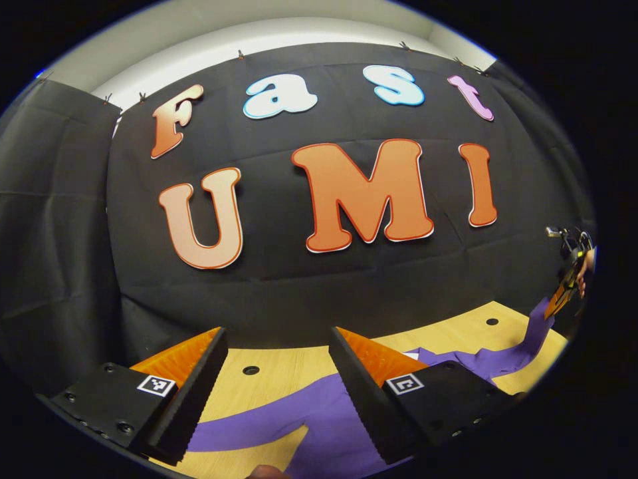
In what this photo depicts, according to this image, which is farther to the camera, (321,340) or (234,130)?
(321,340)

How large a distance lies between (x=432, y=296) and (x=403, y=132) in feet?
2.052

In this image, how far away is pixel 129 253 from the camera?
0.598 m

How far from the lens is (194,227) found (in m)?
0.605

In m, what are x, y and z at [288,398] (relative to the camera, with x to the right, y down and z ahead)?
(-0.050, 0.459, 0.397)

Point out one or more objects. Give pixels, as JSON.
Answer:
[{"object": "garment", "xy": [318, 426]}, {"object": "sleeve", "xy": [533, 326]}]

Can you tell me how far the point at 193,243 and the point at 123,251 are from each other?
1.234ft

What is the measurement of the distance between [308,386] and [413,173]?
2.404 ft

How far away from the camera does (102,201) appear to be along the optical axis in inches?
21.10

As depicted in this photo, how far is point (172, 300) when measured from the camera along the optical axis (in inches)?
24.72

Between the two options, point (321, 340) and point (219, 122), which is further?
point (321, 340)

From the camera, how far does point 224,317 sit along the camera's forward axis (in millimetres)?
647

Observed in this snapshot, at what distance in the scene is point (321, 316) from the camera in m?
0.664

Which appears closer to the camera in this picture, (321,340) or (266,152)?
(266,152)

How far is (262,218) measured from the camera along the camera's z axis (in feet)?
1.952

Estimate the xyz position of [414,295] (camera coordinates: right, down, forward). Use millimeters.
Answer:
(342, 215, 670)

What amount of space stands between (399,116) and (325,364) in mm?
923

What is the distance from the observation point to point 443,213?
22.63 inches
